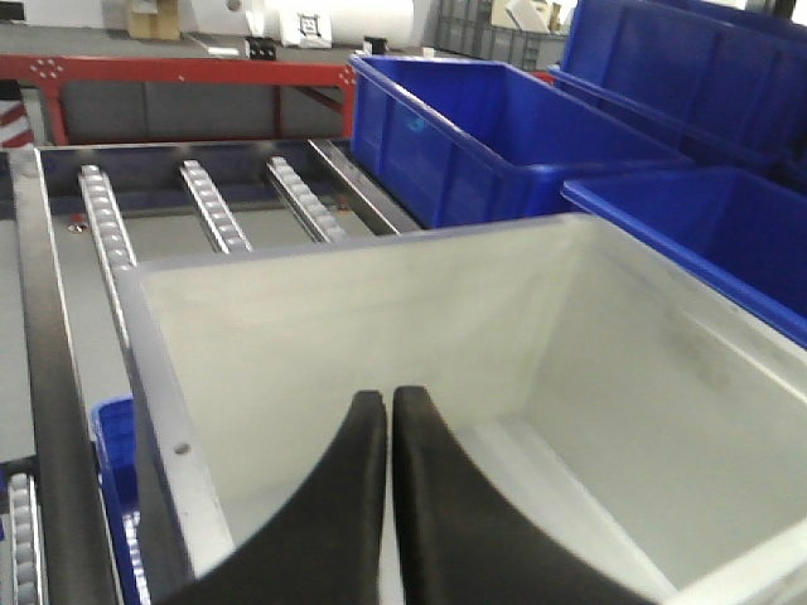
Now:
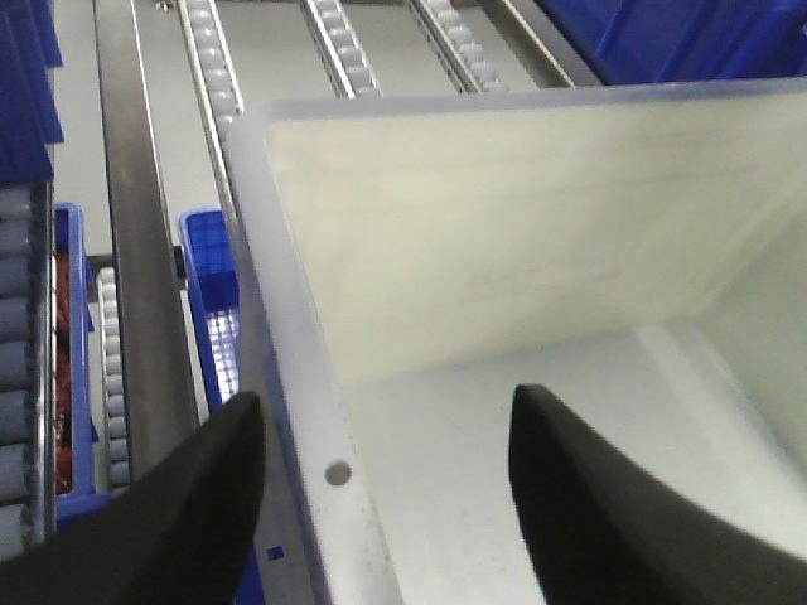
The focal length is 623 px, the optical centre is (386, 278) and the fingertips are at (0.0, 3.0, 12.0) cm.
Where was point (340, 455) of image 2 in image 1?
[183, 440]
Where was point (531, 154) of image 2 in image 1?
[335, 283]
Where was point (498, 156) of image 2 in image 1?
[313, 286]
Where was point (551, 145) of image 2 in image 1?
[348, 276]
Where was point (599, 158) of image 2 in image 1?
[384, 283]
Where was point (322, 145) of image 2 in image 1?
[185, 287]
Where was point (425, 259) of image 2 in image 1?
[275, 368]
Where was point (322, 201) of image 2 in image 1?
[189, 327]
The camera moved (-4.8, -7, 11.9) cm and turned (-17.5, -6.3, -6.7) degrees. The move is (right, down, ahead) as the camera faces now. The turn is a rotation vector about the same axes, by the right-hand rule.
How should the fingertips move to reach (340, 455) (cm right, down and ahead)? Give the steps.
In image 1: (183, 440)
Lens distortion: small
Without the rotation = (183, 440) rotated by (17.5, 6.3, 6.7) degrees = (255, 225)
Shift in y = 225 - 455 = -230 px
Pixels from centre = 225 - 278 = -53 px
Depth = (focal length × move down - pixels from centre × move ahead) / shift = (623 × (-7) - (-53) × 11.9) / (-230) = (-4361 - (-630.7)) / (-230) = -3730.3 / (-230) = 16.2 cm
Right of the camera = (x - centre x) × depth / focal length = (340 - 386) × 16.2 / 623 = -1.2 cm
Down from the camera = (y - centre y) × depth / focal length = (455 - 278) × 16.2 / 623 = 4.6 cm
From the fingertips = (right, down, depth) - fingertips = (-1.2, 4.6, 16.2) - (0.0, 3.0, 12.0) = (-1.2, 1.6, 4.2) cm
If I closed now, would that point be between the fingertips? no
